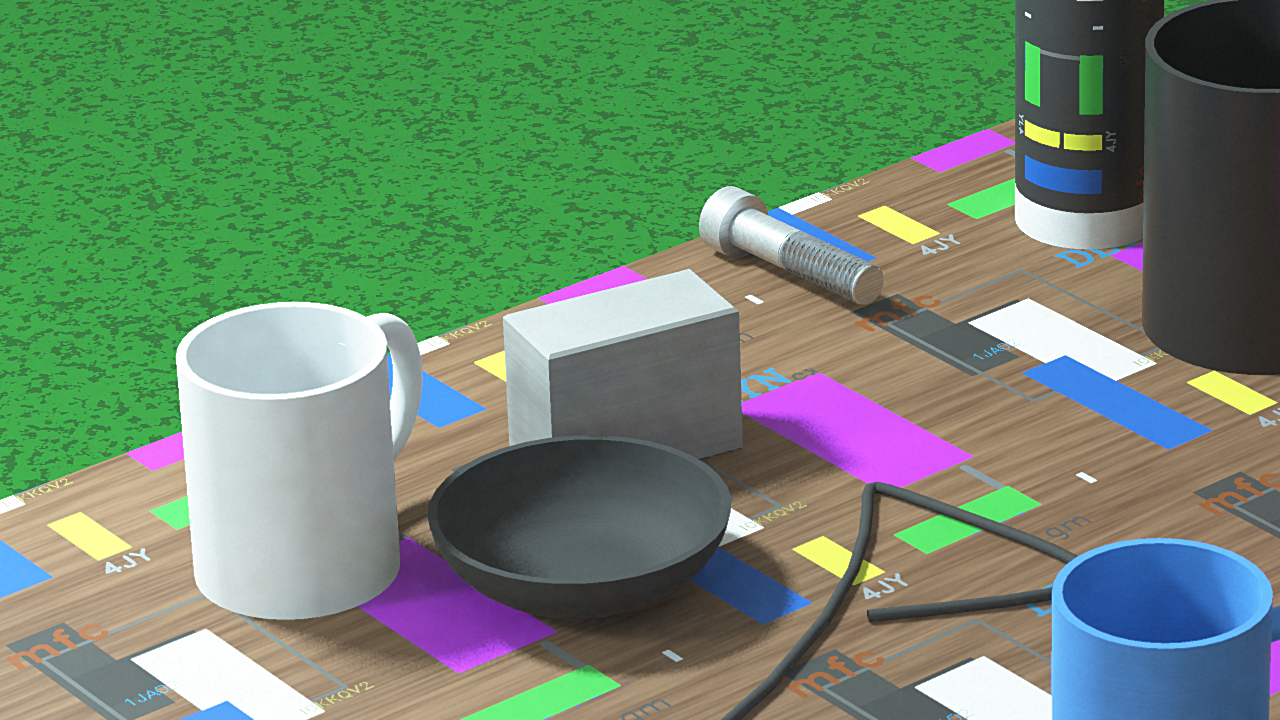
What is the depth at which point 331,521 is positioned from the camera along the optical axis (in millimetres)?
1680

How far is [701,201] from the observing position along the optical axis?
11.245 ft

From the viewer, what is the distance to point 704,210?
1.91 m

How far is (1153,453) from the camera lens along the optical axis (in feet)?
5.82

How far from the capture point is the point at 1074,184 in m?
1.91

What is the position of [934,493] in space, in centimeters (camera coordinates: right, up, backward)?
(10.1, -4.6, -175.4)

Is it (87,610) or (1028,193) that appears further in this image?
(1028,193)

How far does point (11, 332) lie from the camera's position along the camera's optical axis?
129.51 inches

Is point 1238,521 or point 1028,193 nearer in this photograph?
point 1238,521

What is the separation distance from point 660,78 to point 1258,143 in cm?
184.0

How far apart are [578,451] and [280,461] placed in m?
0.12

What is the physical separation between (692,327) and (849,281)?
0.13 meters

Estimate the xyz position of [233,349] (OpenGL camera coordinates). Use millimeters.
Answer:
(-136, 4, -1714)

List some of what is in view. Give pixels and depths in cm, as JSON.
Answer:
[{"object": "mug", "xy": [295, 455], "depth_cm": 166.5}]

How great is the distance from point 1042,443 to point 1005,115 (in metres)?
1.76

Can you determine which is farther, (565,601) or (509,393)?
(509,393)

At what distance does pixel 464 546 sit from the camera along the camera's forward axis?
1.71 metres

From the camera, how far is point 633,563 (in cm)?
171.0
